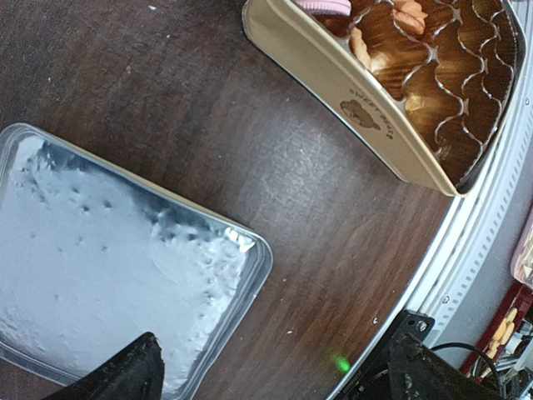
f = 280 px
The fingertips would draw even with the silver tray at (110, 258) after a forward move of 61 mm.
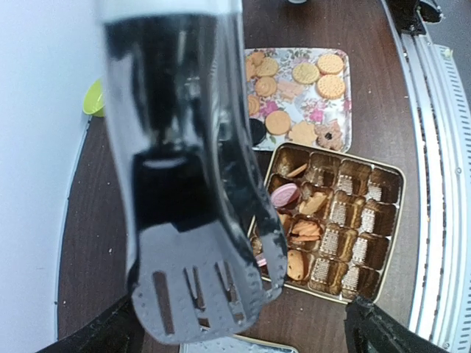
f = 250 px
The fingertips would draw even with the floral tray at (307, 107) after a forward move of 342 mm.
